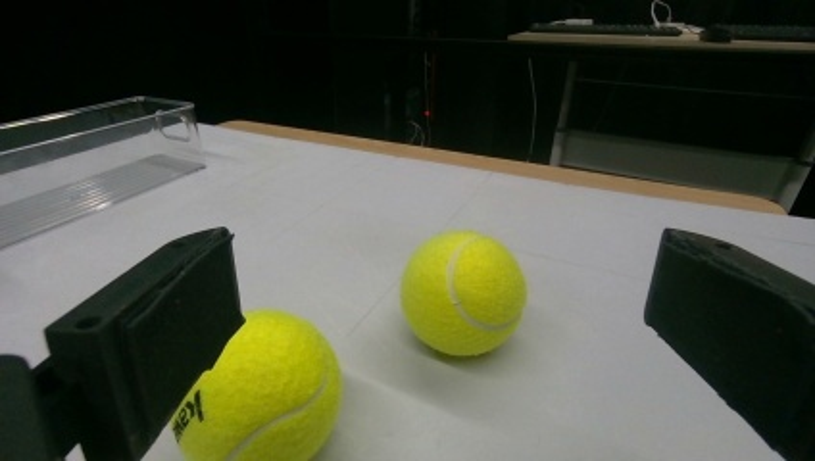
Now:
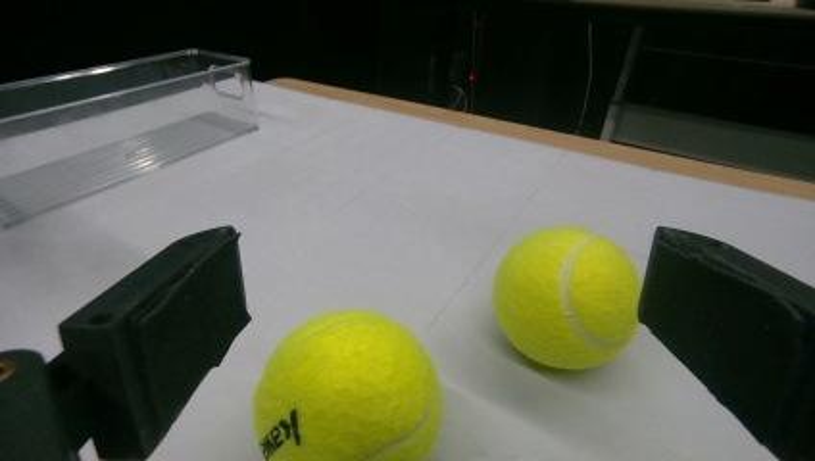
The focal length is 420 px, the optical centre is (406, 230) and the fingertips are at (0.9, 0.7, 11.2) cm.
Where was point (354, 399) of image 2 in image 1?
[249, 376]
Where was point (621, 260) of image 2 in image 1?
[500, 254]
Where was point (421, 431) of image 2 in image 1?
[314, 404]
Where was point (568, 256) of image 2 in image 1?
[453, 253]
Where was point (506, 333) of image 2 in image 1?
[411, 328]
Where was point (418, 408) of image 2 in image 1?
[310, 383]
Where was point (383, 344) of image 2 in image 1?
[280, 332]
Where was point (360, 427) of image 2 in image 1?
[254, 399]
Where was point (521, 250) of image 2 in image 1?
[419, 253]
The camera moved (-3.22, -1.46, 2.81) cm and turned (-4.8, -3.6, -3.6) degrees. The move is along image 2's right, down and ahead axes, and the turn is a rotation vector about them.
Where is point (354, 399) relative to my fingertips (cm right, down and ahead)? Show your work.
Same point in image 1: (249, 376)
Lens distortion: small
Corrected for the turn = (249, 376) rotated by (4.8, 3.6, 3.6) degrees = (274, 326)
Disparity in x = 274 - 354 = -80 px
Pixels from centre = 274 - 406 = -132 px
Depth = (focal length * move right - pixels from centre * move ahead) / disparity = (420 * (-3.22) - (-132) * 2.81) / (-80) = (-1352.4 - (-370.92)) / (-80) = -981.48 / (-80) = 12.3 cm
Right of the camera = (x - centre x) * depth / focal length = (354 - 406) * 12.3 / 420 = -1.5 cm
Down from the camera = (y - centre y) * depth / focal length = (399 - 230) * 12.3 / 420 = 4.9 cm
From the fingertips = (right, down, depth) - fingertips = (-1.5, 4.9, 12.3) - (0.9, 0.7, 11.2) = (-2.4, 4.2, 1.1) cm
If I closed now, would that point be between the fingertips? no
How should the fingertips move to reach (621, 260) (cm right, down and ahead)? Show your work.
Same point in image 1: (500, 254)
Lens distortion: small
Corrected for the turn = (500, 254) rotated by (4.8, 3.6, 3.6) degrees = (527, 226)
Disparity in x = 527 - 621 = -94 px
Pixels from centre = 527 - 406 = 121 px
Depth = (focal length * move right - pixels from centre * move ahead) / disparity = (420 * (-3.22) - 121 * 2.81) / (-94) = (-1352.4 - 340.01) / (-94) = -1692.41 / (-94) = 18.0 cm
Right of the camera = (x - centre x) * depth / focal length = (621 - 406) * 18.0 / 420 = 9.2 cm
Down from the camera = (y - centre y) * depth / focal length = (260 - 230) * 18.0 / 420 = 1.3 cm
From the fingertips = (right, down, depth) - fingertips = (9.2, 1.3, 18.0) - (0.9, 0.7, 11.2) = (8.3, 0.6, 6.8) cm
If I closed now, would that point be between the fingertips? no
